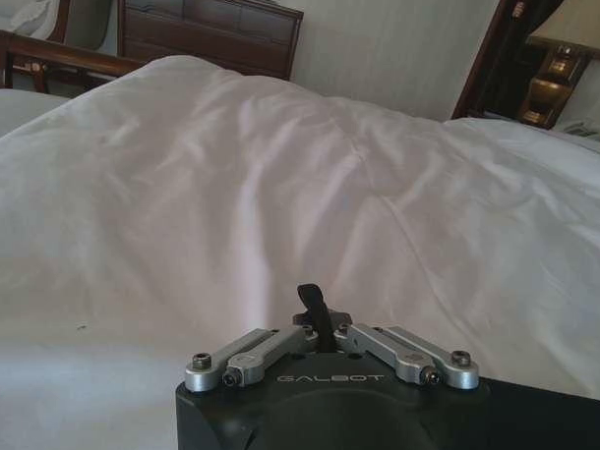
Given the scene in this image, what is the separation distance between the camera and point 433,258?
42.8 cm

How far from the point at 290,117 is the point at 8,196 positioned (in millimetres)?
621

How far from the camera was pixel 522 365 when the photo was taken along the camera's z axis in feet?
1.017

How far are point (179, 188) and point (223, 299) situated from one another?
0.173m

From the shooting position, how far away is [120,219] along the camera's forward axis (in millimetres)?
342

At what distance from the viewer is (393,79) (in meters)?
3.335

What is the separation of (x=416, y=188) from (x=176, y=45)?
2.457 metres

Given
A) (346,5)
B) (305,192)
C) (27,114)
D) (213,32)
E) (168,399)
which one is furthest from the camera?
(346,5)

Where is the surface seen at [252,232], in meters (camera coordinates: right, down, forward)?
(-0.048, 0.008, 0.392)

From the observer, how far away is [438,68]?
3332 mm

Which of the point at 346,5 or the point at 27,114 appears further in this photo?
the point at 346,5

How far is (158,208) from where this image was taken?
377mm

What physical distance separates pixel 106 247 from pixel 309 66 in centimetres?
320.0

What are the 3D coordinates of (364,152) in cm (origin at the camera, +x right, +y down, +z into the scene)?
(12.0, -13.5, 73.0)

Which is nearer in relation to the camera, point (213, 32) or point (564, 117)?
point (564, 117)

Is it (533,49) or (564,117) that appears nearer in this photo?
(564,117)

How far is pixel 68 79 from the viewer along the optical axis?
109.48 inches

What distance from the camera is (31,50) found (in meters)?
1.214

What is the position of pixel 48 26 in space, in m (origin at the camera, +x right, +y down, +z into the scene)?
(-1.453, -1.152, 2.237)

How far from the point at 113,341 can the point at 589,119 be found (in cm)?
266.9

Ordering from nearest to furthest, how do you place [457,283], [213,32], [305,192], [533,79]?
[457,283]
[305,192]
[533,79]
[213,32]

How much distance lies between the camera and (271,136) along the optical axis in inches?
27.68

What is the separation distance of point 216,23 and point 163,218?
2.571 meters
